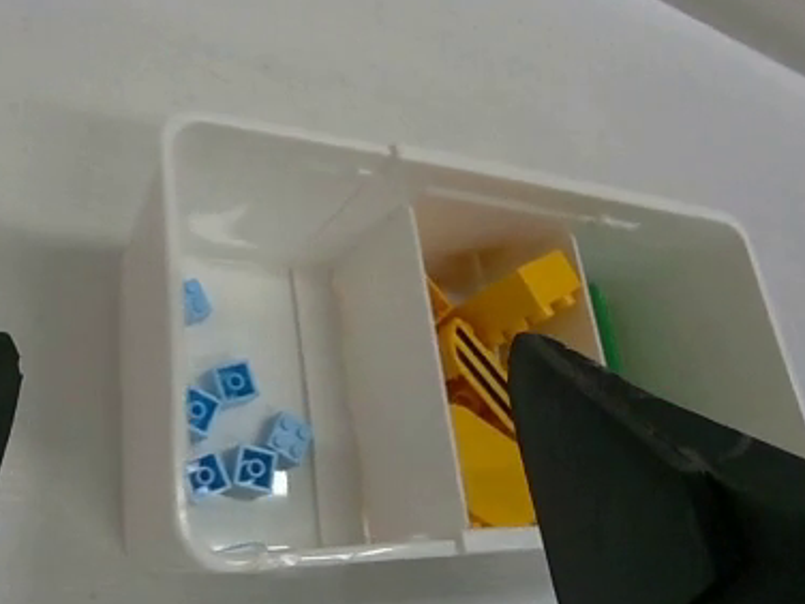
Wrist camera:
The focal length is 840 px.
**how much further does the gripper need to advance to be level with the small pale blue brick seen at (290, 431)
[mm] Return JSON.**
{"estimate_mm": 75}

